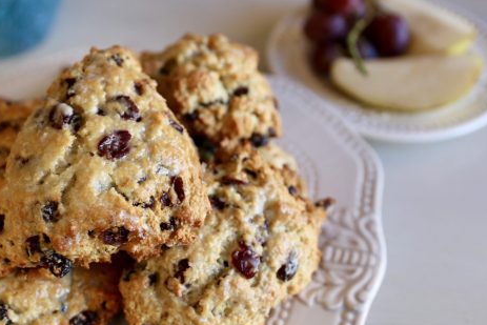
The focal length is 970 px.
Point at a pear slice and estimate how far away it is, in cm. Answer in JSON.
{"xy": [408, 80], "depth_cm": 52.1}
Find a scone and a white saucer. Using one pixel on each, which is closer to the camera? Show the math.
Scone: pixel (99, 173), depth ~ 38.4 cm
White saucer: pixel (404, 123), depth ~ 50.5 cm
Compare the depths: 38.4 < 50.5
Closer to the camera: scone
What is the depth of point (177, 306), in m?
0.396
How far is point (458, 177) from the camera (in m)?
0.498
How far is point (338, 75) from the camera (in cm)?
52.6
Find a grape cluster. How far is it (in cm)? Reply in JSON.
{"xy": [349, 15], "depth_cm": 54.2}
